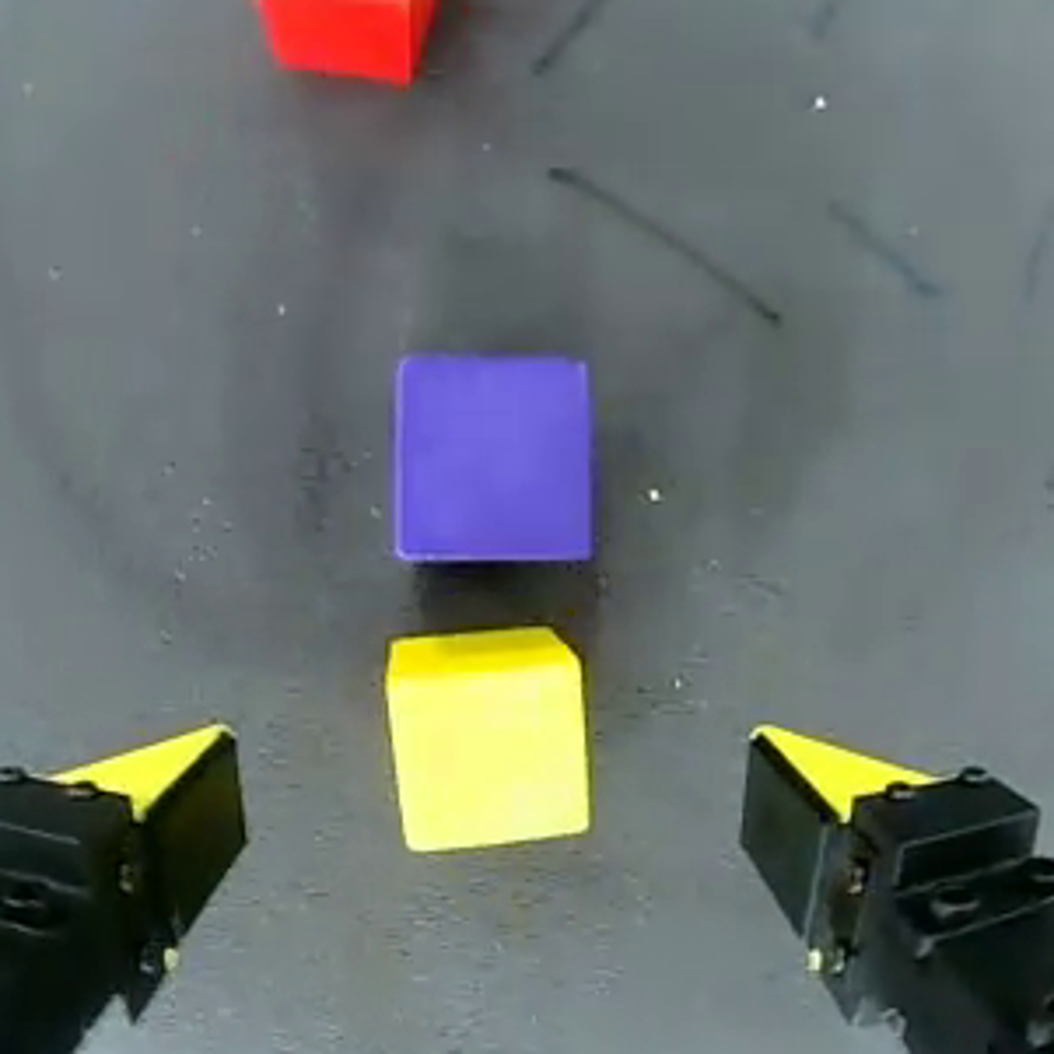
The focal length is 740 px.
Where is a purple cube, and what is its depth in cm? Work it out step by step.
Position in the image: (491, 432)
Edge pixels: (495, 358), (495, 562)
Apparent span = 562 - 358 = 204 px
Physical span ~ 3.0 cm
Depth = focal length * physical span / apparent span = 740 * 3.0 / 204 = 10.9 cm
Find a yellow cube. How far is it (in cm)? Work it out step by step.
Position in the image: (484, 705)
Edge pixels: (394, 747), (583, 731)
Apparent span = sqrt((583 - 394)**2 + (747 - 731)**2) = 190 px
Physical span ~ 2.9 cm
Depth = focal length * physical span / apparent span = 740 * 2.9 / 190 = 11.3 cm
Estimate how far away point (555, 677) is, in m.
0.11
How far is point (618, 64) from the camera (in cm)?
14.4
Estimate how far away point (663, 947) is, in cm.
14.4
